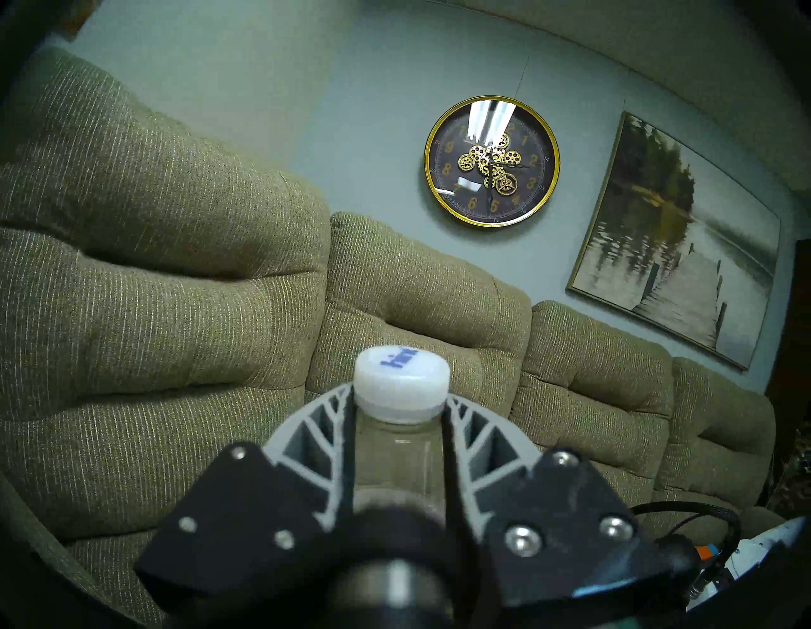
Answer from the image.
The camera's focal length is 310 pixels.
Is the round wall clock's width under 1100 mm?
Yes.
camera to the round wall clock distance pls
1325 mm.
